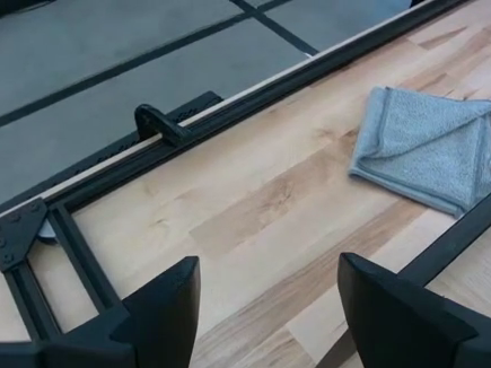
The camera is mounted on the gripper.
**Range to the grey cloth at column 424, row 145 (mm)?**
~428 mm

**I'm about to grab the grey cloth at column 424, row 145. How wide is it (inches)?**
~5.8 in

